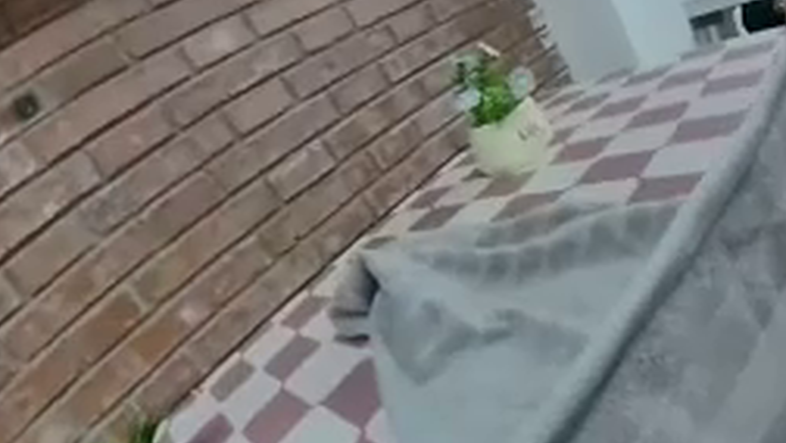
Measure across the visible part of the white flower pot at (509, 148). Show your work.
Physical span ≈ 11.6 cm
Edges: (479, 161), (548, 125)
Span in pixels = sqrt((548 - 479)^2 + (161 - 125)^2) = 78 px
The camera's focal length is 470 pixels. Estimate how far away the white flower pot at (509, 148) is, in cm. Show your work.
Depth = focal length * physical span / span in pixels = 470 * 11.6 / 78 = 69.9 cm
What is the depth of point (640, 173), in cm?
47.2
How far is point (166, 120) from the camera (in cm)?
58.8
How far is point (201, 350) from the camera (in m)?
0.617
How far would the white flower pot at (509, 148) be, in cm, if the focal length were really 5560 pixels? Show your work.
Depth = focal length * physical span / span in pixels = 5560 * 11.6 / 78 = 826.9 cm
